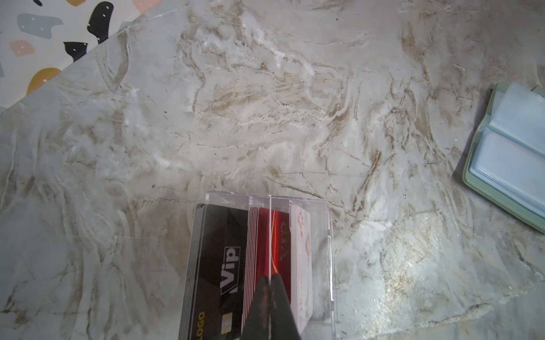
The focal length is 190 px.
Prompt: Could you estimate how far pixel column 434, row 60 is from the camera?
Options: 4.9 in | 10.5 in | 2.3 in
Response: 10.5 in

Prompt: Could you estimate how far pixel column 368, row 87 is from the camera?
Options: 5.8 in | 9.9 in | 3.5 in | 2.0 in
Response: 9.9 in

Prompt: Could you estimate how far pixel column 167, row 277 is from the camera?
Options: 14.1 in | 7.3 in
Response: 7.3 in

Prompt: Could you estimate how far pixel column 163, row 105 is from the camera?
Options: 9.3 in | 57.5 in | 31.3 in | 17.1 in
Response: 9.3 in

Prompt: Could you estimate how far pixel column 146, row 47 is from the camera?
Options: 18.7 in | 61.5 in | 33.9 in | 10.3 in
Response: 10.3 in

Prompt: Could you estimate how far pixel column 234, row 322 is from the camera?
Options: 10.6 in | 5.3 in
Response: 5.3 in

